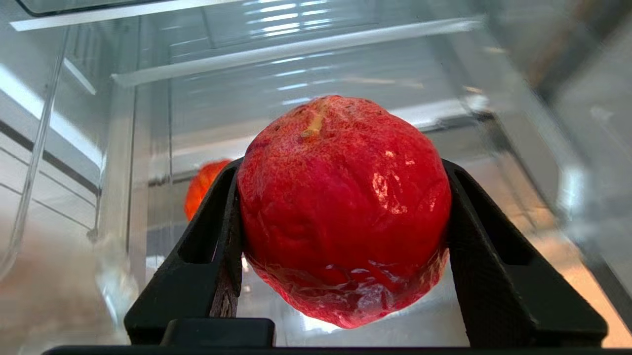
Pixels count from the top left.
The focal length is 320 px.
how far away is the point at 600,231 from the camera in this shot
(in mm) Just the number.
306
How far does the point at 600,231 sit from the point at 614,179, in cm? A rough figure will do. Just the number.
6
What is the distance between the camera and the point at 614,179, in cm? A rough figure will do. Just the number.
28
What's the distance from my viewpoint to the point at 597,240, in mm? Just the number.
310
